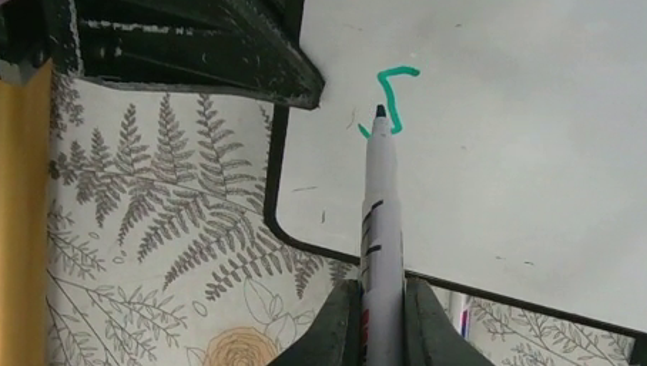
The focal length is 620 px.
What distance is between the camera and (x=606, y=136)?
0.210 metres

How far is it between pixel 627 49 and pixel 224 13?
128mm

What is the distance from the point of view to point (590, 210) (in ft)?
0.773

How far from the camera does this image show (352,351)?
0.101 meters

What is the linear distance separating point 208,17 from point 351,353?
0.139 m

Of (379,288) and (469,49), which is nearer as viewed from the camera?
(379,288)

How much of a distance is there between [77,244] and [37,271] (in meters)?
0.026

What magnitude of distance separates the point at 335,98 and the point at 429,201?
60mm

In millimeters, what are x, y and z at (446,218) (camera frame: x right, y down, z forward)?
(53, 15, 257)

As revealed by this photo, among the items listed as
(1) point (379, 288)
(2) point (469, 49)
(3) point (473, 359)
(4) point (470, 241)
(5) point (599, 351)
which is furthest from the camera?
(5) point (599, 351)

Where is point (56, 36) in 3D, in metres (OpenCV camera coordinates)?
(-0.082, -0.045, 0.202)

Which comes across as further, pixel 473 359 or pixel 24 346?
pixel 24 346

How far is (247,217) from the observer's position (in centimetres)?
31.3

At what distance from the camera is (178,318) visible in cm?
31.2

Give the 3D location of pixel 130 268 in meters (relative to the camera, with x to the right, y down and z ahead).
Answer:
(-0.094, 0.043, 0.313)

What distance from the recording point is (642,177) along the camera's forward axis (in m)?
0.219

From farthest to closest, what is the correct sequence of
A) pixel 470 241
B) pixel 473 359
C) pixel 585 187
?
1. pixel 470 241
2. pixel 585 187
3. pixel 473 359

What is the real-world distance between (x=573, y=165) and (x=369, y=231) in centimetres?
11.4

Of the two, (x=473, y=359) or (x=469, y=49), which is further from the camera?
(x=469, y=49)

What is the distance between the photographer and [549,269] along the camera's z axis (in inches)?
10.48

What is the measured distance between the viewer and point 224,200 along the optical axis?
31.3cm

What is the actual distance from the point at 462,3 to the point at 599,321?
0.179 metres

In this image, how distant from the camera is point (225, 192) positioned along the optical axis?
31.3cm
